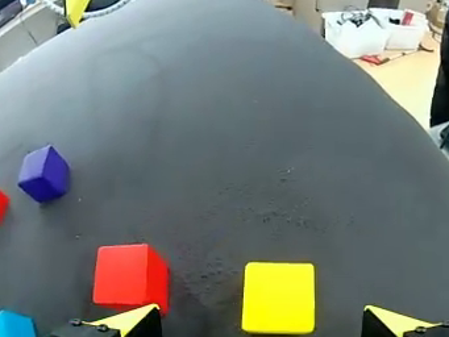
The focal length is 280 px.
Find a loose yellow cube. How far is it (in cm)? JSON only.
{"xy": [277, 299], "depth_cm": 11.6}
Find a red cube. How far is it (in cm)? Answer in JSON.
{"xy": [131, 277], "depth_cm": 12.1}
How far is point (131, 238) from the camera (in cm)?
16.4
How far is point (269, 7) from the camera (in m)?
0.324
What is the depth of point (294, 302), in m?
0.115
